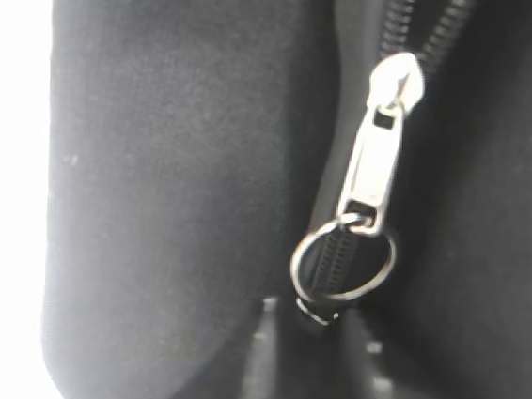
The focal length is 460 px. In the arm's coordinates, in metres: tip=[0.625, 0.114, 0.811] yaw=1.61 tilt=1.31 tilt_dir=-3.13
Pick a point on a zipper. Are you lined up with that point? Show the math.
Zipper: pixel (412, 53)
Spot straight below the gripper: (311, 346)
Error right in the image ≈ 0.009 m
Error up in the image ≈ 0.005 m
Image right, in the arm's axes = (cos(yaw), sin(yaw)) = (cos(1.61), sin(1.61)) = (-0.039, 0.999)
Image up, in the arm's axes = (-sin(yaw), cos(yaw)) = (-0.999, -0.039)
Move = error right · image right + error up · image up = 0.009 · (-0.039, 0.999) + 0.005 · (-0.999, -0.039) = (-0.005, 0.009) m
Goal = tip + move = (0.625, 0.114) + (-0.005, 0.009) = (0.620, 0.123) m
Length of the move = √((-0.005)² + 0.009²) = 0.010 m
Lined up (within 0.02 m)? 0.010 < 0.02, so yes
